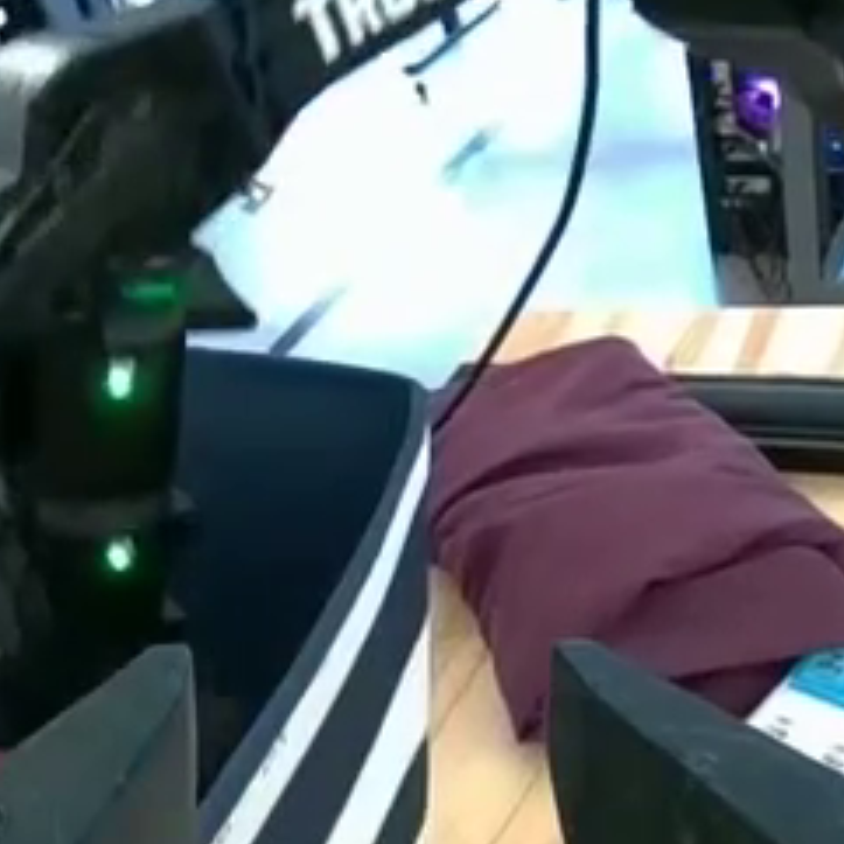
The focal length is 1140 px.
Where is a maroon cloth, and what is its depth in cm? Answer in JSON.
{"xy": [632, 541], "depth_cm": 55.4}
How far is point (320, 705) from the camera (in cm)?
32.1
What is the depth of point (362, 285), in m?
3.091
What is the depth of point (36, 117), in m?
0.281
